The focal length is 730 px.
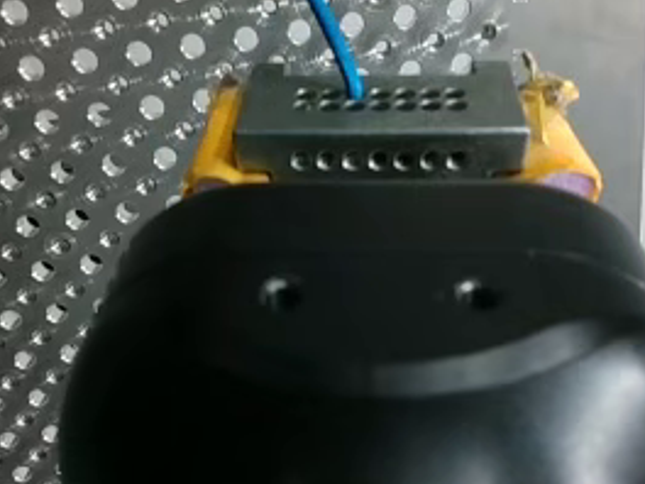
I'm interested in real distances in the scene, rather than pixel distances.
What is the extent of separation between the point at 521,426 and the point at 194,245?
0.040 metres

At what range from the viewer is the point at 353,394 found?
0.064 metres

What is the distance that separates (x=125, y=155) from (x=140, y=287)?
22.5 cm

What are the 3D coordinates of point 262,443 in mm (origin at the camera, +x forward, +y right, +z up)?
(65, -5, -18)

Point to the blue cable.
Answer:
(326, 28)

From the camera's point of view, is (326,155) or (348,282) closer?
(348,282)

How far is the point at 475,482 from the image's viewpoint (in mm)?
61

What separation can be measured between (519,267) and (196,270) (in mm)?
34

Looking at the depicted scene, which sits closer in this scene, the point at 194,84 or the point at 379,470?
the point at 379,470

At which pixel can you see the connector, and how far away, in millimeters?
(375, 150), 126 millimeters

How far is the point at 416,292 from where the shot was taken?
7.3cm

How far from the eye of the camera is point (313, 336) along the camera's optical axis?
0.069m

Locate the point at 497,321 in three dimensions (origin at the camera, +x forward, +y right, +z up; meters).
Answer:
(0.068, 0.016, -0.007)

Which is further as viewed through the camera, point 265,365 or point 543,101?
point 543,101

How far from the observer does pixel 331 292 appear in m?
0.073

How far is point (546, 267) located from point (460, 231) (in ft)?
0.035

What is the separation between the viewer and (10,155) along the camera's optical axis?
0.292m

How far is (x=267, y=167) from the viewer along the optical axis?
5.10 inches

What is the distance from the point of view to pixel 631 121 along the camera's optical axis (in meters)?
0.294
